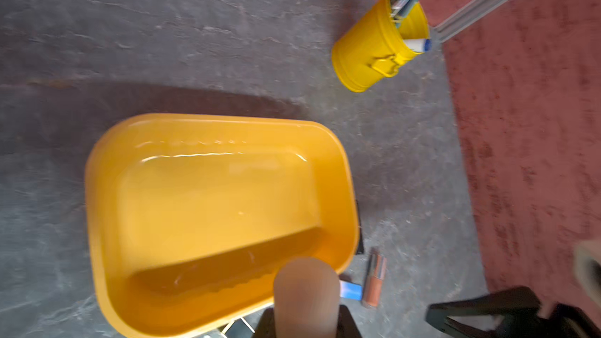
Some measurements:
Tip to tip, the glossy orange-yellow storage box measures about 0.24m.
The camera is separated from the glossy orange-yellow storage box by 0.26m.
